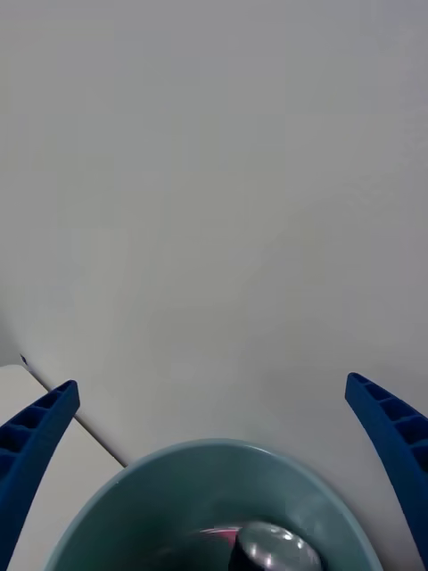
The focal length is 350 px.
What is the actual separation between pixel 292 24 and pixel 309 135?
0.139ft

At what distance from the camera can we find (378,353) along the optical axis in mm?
160

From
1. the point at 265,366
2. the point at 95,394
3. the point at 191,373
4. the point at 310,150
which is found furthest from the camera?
the point at 95,394

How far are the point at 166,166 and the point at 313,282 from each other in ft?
0.38

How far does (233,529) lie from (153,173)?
0.863 feet

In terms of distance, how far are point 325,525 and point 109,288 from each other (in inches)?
9.70

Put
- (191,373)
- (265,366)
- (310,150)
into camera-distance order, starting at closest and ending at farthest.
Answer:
(310,150), (265,366), (191,373)

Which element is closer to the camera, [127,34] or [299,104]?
[299,104]

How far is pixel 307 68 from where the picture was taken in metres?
0.14

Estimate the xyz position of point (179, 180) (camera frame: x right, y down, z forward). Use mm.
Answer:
(-18, -65, 211)

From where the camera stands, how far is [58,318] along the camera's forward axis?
461mm

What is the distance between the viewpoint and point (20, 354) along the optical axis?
2.321 ft

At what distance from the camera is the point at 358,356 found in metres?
0.17

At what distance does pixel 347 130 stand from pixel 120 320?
258 mm

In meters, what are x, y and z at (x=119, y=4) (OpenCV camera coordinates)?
(-0.051, -0.160, 0.195)

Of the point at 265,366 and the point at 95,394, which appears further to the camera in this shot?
the point at 95,394

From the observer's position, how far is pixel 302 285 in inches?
6.93

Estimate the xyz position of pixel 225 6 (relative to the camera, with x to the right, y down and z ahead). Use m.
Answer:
(0.007, -0.125, 0.154)

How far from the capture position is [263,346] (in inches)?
8.31

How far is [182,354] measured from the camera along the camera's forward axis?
0.28m

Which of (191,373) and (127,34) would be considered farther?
(191,373)

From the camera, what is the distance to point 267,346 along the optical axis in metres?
0.21

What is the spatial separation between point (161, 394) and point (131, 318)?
7.8cm
